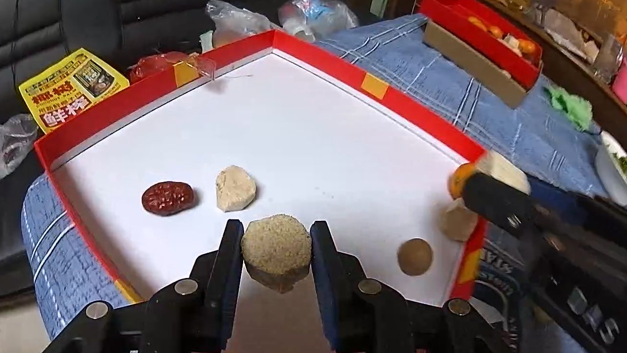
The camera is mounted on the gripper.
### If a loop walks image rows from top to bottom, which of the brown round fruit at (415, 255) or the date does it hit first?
the date

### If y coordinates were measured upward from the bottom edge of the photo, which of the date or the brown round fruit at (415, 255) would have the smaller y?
the brown round fruit

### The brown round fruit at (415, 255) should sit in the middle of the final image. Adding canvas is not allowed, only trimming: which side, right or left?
left

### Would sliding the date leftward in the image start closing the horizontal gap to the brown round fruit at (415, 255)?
no

